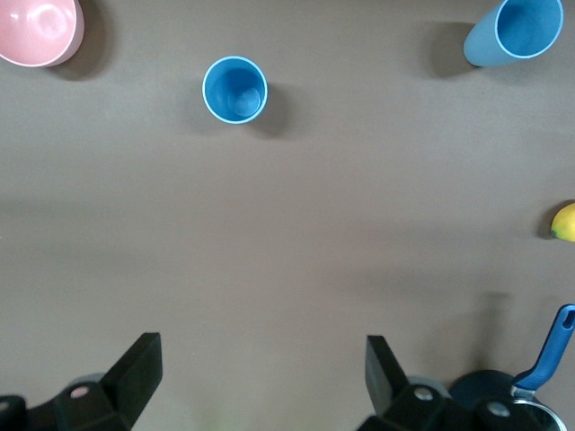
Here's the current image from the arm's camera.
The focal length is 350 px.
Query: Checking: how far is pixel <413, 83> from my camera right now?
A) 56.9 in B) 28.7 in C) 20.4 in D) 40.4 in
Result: C
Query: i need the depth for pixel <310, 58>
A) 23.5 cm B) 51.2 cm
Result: B
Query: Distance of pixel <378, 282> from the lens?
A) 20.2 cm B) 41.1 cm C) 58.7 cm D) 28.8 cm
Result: C
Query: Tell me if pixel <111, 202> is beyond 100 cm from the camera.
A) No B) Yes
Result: A
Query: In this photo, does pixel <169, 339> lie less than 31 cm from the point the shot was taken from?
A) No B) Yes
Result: A
